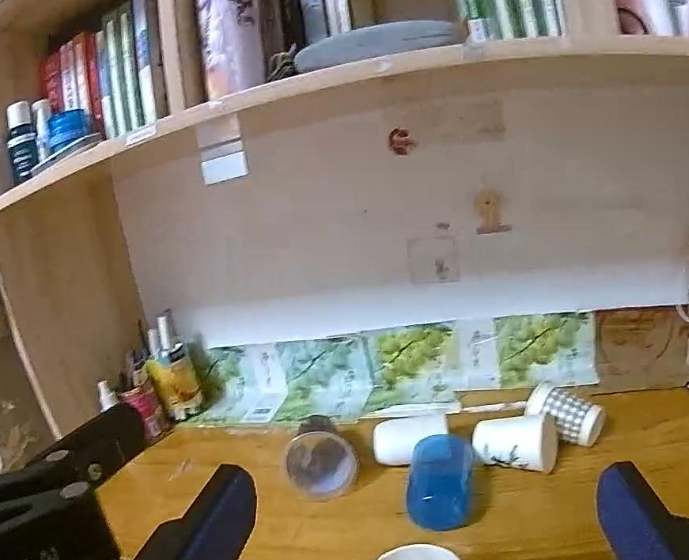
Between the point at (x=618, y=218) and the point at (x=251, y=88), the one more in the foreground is the point at (x=251, y=88).
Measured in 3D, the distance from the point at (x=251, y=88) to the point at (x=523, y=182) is 41 cm.
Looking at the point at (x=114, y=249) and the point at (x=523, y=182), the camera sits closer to the point at (x=523, y=182).
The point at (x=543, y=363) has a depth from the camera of 70 cm.
